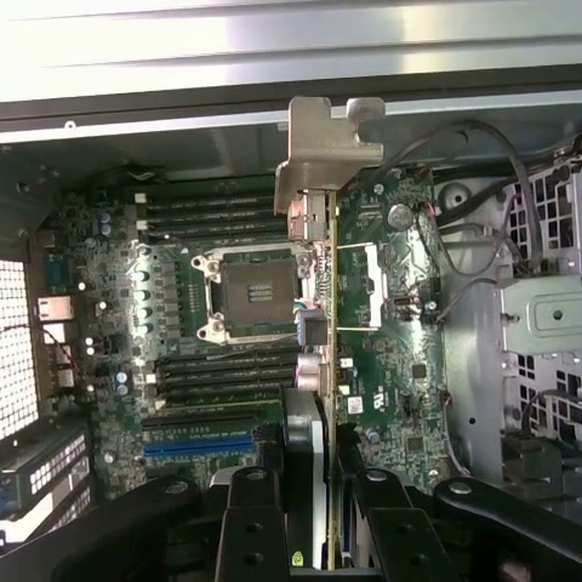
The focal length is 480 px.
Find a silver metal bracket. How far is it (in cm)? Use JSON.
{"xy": [552, 314], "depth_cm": 30.0}
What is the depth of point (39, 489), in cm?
29.0
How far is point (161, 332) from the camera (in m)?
0.373
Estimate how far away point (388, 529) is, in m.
0.083
